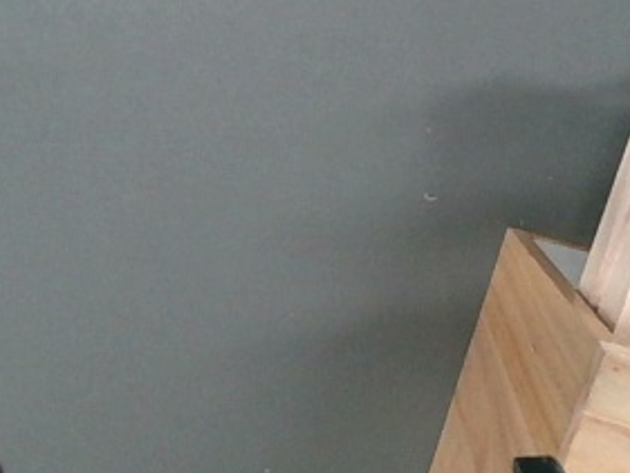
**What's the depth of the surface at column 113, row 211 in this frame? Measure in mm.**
Looks like 578 mm.

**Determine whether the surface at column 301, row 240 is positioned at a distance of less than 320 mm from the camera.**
no

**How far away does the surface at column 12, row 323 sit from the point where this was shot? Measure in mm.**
I'd say 601 mm.

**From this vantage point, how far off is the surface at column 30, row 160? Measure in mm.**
Approximately 569 mm.

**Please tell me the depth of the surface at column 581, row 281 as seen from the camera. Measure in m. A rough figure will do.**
Its depth is about 0.46 m.

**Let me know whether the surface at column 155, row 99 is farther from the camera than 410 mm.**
yes

